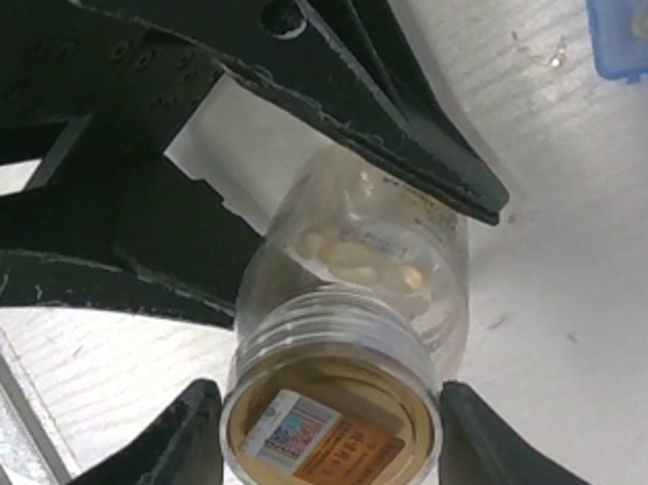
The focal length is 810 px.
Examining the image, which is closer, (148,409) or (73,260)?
(73,260)

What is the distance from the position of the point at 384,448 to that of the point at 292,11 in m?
0.082

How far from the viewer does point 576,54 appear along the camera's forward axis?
0.684 feet

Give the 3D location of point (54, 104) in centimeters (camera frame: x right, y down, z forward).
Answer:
(-5.6, -2.8, 17.0)

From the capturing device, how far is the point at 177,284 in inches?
7.53

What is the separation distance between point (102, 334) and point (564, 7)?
0.181 m

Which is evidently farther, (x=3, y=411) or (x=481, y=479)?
(x=3, y=411)

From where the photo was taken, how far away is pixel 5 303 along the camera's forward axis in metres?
0.175

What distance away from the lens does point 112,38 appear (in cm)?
16.7

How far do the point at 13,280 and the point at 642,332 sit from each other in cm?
15.9

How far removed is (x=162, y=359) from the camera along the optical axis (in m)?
0.273

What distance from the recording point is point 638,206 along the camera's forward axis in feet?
0.687

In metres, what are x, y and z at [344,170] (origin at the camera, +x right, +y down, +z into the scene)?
(0.005, -0.016, 0.190)

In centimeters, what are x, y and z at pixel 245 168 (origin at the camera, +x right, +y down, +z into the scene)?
(-2.4, -2.2, 24.8)

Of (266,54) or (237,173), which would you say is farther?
(237,173)

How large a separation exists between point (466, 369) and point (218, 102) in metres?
0.109

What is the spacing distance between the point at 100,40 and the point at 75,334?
146 millimetres

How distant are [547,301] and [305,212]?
8.5 cm

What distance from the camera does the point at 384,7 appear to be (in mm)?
206

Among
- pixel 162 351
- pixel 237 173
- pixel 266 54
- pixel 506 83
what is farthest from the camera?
pixel 162 351

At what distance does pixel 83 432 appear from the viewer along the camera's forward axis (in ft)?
0.960

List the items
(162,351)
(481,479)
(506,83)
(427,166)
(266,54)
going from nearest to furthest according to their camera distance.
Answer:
1. (481,479)
2. (266,54)
3. (427,166)
4. (506,83)
5. (162,351)

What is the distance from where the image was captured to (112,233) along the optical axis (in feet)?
0.618
